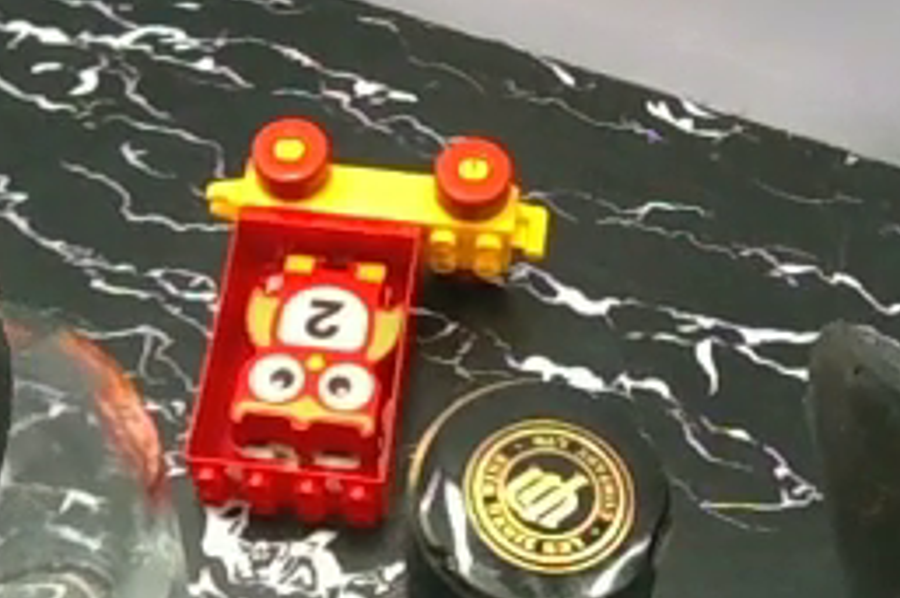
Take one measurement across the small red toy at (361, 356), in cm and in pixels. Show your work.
True size ~ 12.2 cm
Edge pixels: (344, 520), (381, 169)
Size in pixels = sqrt((381 - 344)**2 + (520 - 169)**2) = 353 px
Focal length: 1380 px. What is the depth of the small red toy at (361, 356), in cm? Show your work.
Distance = focal length * true size / size in pixels = 1380 * 12.2 / 353 = 47.7 cm
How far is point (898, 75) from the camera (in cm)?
56.6
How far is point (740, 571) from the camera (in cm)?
44.4
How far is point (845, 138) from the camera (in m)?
0.587
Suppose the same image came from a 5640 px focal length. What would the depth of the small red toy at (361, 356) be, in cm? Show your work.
Distance = focal length * true size / size in pixels = 5640 * 12.2 / 353 = 194.9 cm
